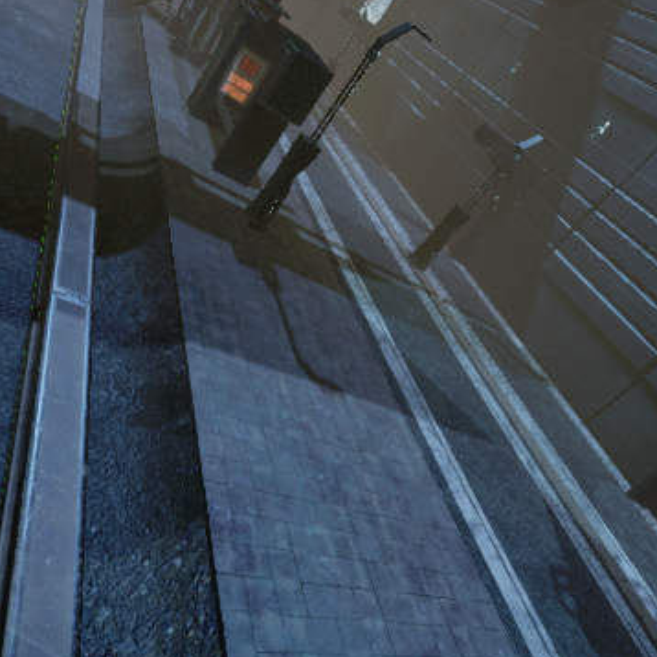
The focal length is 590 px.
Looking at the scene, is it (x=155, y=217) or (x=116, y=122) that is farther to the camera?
(x=116, y=122)

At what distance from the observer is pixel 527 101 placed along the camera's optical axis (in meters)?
26.2

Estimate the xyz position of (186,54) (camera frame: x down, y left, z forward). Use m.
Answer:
(-11.03, 5.78, 23.33)

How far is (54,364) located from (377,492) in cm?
530

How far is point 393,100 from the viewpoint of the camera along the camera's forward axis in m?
34.2

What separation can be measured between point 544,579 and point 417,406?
13.0 feet

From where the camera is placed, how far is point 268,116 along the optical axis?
15.1 metres

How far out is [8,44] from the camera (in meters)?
16.1

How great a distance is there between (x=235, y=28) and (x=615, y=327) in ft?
49.3

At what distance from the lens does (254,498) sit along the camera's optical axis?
7699mm

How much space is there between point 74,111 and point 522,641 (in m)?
14.3

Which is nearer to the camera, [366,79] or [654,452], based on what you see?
[654,452]

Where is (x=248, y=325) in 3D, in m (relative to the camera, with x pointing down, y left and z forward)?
(-0.05, 1.52, 10.85)

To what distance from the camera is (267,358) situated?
34.2 feet

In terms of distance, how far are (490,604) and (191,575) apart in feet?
16.6

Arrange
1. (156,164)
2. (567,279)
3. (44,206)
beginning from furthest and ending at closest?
(567,279), (156,164), (44,206)

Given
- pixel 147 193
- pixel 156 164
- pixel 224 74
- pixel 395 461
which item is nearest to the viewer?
pixel 395 461

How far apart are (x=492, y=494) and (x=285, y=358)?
5070mm

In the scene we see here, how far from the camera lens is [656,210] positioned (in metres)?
20.1

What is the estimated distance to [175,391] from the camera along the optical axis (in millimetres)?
8651

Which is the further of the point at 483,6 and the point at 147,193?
the point at 483,6

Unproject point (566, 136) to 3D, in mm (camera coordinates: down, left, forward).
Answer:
(-7608, -9336, 23949)

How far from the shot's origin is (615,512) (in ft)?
50.7
